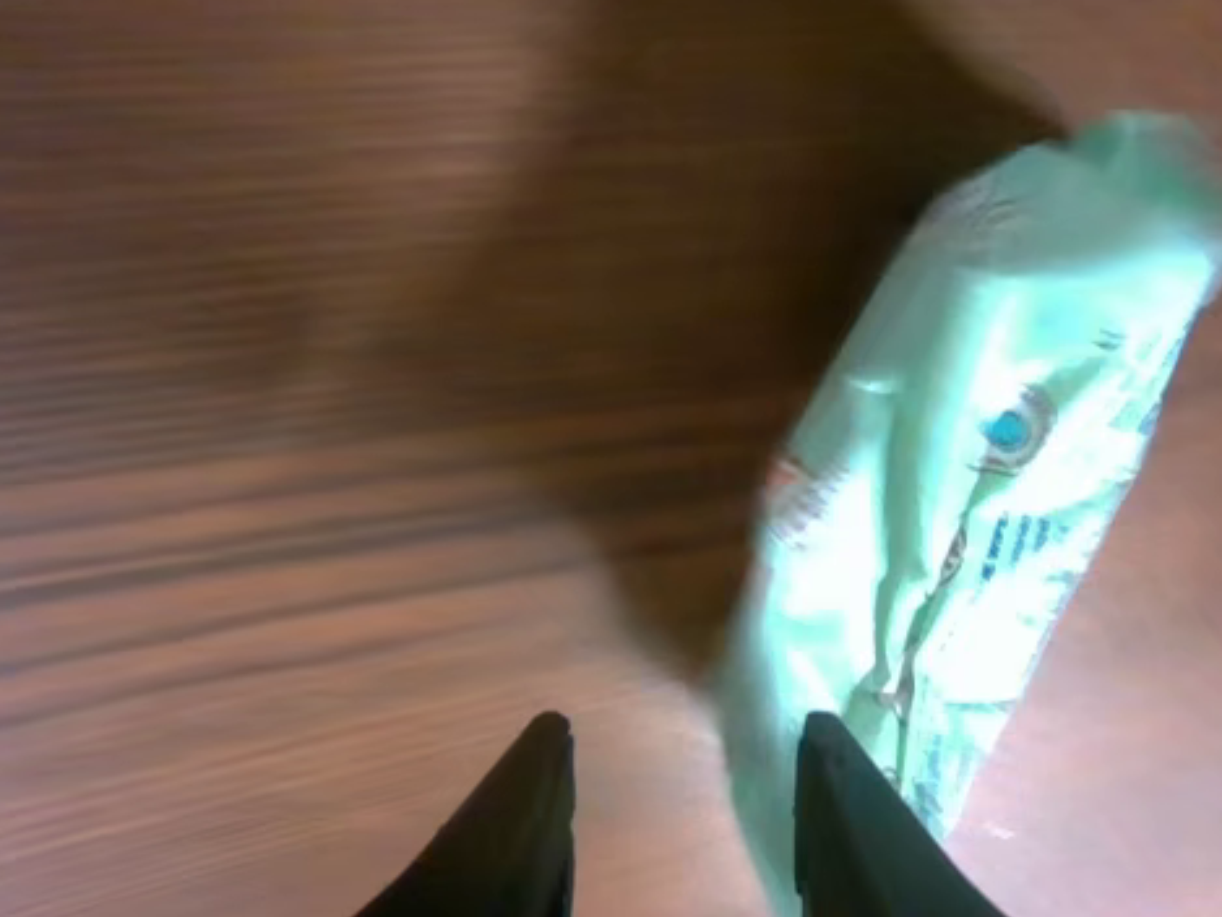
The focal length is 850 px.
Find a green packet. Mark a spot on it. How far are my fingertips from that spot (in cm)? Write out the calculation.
Where the fingertips would meet: pixel (673, 761), depth ≈ 9.5 cm
Green packet: pixel (957, 465), depth ≈ 11.7 cm
Forward = object depth − fingertip depth = 11.7 − 9.5 = 2.2 cm
Right of the fingertips ≈ 3.9 cm
Down from the fingertips ≈ -3.3 cm
Total distance = √(forward² + right² + down²) = √(2.2² + 3.9² + (-3.3)²) = 5.6 cm
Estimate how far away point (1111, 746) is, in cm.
21.7
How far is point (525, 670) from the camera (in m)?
0.15
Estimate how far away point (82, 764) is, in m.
0.13
